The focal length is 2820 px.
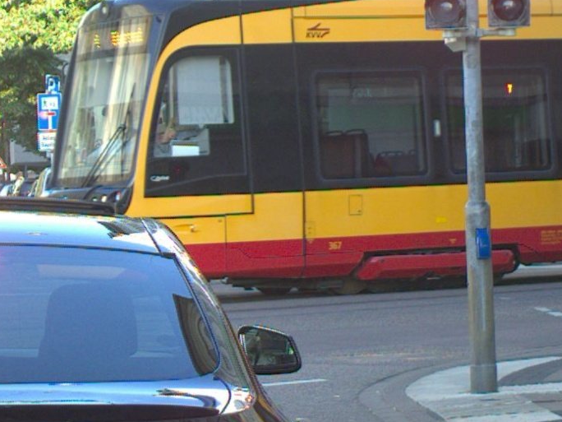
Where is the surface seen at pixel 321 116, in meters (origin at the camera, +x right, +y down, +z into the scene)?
(0.44, -1.02, 30.68)

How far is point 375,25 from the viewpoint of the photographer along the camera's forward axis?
102ft

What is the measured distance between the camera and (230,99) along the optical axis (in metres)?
32.8

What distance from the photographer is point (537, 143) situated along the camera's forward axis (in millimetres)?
32186

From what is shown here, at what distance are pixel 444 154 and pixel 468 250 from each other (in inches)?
94.7

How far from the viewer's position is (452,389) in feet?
61.5

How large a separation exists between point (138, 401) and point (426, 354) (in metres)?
16.4

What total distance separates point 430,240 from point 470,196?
718 millimetres

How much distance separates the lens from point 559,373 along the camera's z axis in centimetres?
1964

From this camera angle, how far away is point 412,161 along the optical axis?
3133cm

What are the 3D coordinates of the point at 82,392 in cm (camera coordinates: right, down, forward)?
(-40, 37, 568)

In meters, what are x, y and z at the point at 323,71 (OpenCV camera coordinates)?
(0.46, -1.51, 30.76)

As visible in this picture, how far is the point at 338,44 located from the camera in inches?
1206

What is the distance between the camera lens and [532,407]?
55.8 ft

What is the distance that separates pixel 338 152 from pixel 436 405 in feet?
43.1

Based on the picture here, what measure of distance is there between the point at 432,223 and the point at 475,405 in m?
14.2

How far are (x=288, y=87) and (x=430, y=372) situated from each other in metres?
10.4

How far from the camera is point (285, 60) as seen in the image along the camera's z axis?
30643 mm
